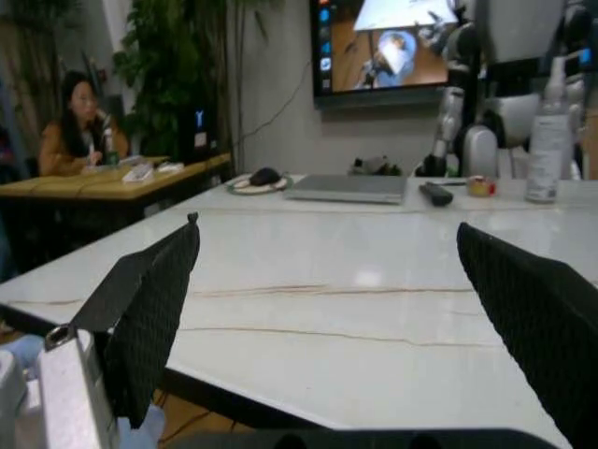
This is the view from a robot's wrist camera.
Prompt: Could you check which is nearer to the camera, the spot at (205, 36) or the spot at (89, 37)? Answer in a sentence.
Response: Looking at the spot at (205, 36) and the spot at (89, 37), the camera sits closer to the spot at (205, 36).

Prompt: distance camera the spot at (138, 291)
Report lengths in m. Answer in a sentence.
Response: From where the picture was taken, the spot at (138, 291) is about 0.08 m away.

Prompt: What's the distance to the spot at (453, 74) from the camera position? Report lengths in m. Answer in a sentence.
Response: From the lens, the spot at (453, 74) is about 0.93 m away.

Prompt: Find the depth of the spot at (383, 58). Report lengths in m. Answer in a sentence.
Response: The range from the camera to the spot at (383, 58) is 2.24 m.

Prompt: What is the distance between the camera and the spot at (191, 375)? Report lengths in m. Answer in a sentence.
Response: Seen from the camera, the spot at (191, 375) lies at a depth of 0.32 m.

Prompt: How much distance separates the camera from the spot at (399, 107)? Report lengths in m. Answer in a sentence.
Response: The spot at (399, 107) appears at a camera distance of 2.36 m.

Prompt: Could you tell me how far apart the spot at (89, 37) and the spot at (399, 107) really are? Report lengths in m. Answer in a sentence.
Response: Going straight from the spot at (89, 37) to the spot at (399, 107) covers 3.31 m.

